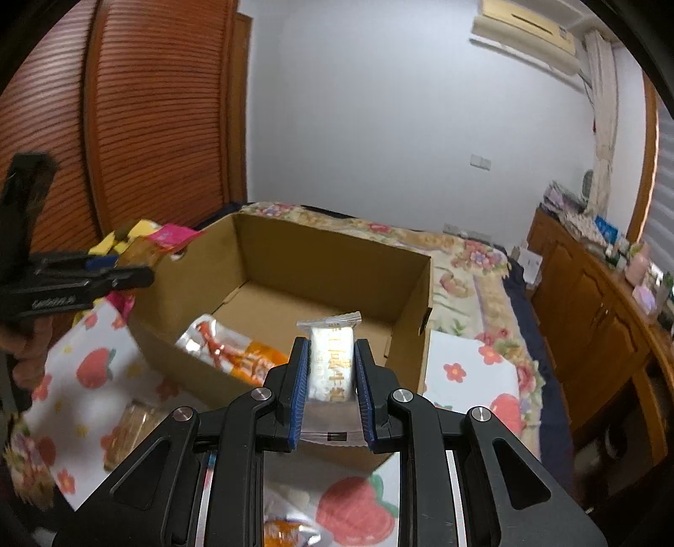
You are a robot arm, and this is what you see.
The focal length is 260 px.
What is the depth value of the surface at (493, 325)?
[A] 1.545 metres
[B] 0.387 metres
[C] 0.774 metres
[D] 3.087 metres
C
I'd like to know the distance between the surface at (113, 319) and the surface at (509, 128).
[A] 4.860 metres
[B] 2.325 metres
B
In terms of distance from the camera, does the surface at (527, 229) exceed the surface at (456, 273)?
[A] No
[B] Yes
B
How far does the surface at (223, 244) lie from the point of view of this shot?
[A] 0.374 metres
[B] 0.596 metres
A
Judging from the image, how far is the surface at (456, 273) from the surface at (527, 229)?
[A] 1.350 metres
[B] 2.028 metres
A
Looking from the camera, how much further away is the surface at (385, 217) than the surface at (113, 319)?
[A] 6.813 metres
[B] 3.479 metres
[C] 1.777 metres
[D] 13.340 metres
C
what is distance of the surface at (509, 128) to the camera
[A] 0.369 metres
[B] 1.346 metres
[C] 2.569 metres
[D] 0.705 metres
B
